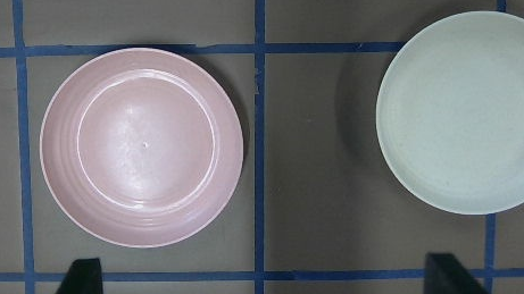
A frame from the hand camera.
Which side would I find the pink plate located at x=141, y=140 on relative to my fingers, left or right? left
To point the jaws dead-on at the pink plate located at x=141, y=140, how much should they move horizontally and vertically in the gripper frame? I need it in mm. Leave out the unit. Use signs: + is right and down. (-93, 47)
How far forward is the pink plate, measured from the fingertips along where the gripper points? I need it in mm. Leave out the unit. 383
